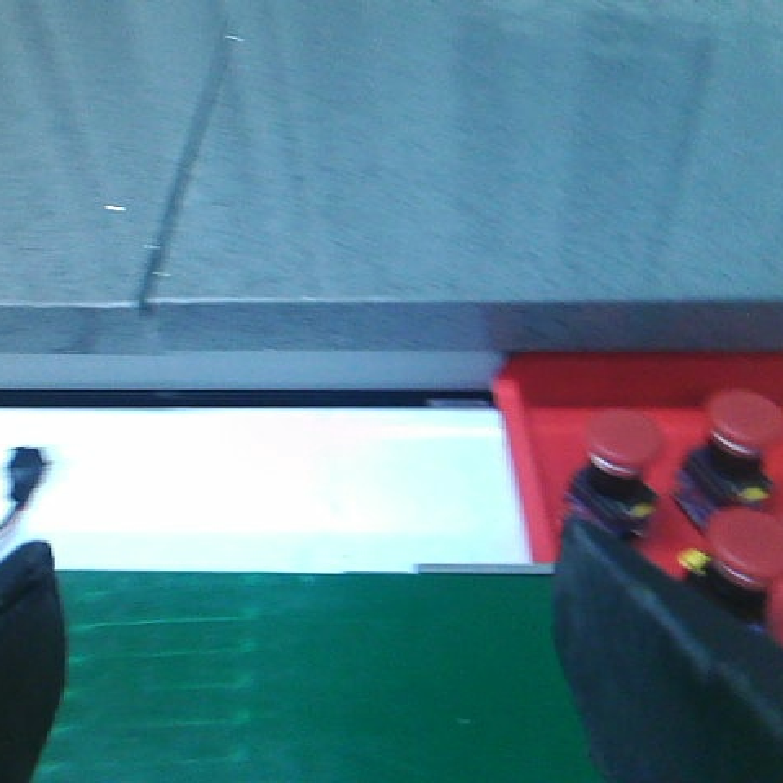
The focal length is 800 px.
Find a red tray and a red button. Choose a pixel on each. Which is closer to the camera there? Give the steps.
Red tray: at (548, 392), depth ≈ 51.2 cm
Red button: at (623, 439), depth ≈ 39.8 cm
Compare the depths: 39.8 < 51.2
Closer to the camera: red button
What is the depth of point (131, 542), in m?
0.463
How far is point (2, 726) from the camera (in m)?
0.094
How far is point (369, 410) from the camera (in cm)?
53.3
